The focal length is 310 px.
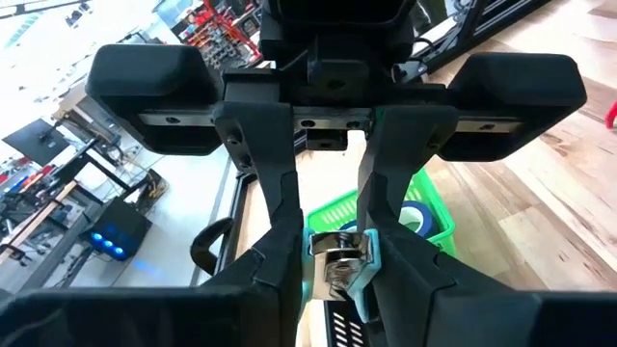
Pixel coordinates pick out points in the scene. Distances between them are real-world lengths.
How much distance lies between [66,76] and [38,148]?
1191mm

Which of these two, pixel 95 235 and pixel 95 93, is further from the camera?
pixel 95 235

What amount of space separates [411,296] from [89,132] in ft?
15.013

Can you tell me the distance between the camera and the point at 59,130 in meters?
3.060

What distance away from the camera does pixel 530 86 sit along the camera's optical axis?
111 mm

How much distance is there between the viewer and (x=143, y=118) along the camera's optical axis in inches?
5.06

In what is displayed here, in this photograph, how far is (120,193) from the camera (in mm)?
3594

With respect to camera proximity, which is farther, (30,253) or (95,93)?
(30,253)

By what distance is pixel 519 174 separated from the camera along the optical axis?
332 mm

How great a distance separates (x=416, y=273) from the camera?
0.064 m

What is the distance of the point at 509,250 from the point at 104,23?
15.594ft

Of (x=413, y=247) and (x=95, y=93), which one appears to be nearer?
(x=413, y=247)

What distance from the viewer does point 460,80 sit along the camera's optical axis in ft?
0.423

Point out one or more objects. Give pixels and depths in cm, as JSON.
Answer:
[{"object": "blue tape roll", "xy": [416, 217], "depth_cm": 34.3}]

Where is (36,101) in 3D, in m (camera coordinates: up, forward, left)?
(0.836, 3.457, 3.078)

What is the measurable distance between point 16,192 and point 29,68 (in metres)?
1.530

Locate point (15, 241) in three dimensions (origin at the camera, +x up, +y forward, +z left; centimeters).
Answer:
(-54.1, 256.4, 244.8)

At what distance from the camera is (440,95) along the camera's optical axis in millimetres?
127
